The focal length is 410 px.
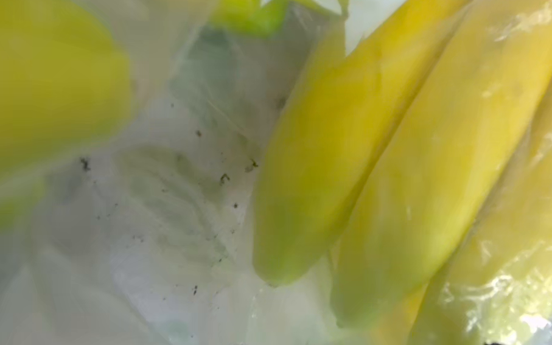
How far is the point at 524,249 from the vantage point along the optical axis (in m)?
0.092

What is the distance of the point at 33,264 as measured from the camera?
0.395ft

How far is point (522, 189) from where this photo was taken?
94mm

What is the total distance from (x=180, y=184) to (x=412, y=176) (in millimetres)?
76

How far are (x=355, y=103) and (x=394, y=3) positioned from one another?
2.4 cm

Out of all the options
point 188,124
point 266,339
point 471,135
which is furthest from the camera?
point 266,339

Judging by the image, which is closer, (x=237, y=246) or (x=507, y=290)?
(x=507, y=290)

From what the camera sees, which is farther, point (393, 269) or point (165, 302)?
point (165, 302)

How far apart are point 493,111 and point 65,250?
4.50 inches

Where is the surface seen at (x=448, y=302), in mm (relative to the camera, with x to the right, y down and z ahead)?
(42, 30, 96)

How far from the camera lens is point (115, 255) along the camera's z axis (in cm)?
13.1

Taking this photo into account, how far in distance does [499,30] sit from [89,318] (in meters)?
0.131

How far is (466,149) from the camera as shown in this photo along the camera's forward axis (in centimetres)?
8.9

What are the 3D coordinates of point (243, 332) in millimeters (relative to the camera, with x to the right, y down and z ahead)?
(-10, 54, 160)

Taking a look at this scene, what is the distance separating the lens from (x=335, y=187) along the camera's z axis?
102mm

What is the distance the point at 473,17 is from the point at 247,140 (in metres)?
0.086

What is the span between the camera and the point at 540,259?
0.092 metres

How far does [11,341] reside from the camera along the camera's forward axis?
12.0 centimetres

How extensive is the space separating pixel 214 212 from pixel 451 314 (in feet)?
0.272

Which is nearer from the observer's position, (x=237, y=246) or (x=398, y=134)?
(x=398, y=134)

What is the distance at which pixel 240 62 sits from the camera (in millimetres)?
146

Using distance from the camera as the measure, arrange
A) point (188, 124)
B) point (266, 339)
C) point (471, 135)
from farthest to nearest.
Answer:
point (266, 339) → point (188, 124) → point (471, 135)

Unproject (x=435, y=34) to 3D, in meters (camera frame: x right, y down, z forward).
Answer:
(0.040, -0.033, 0.096)
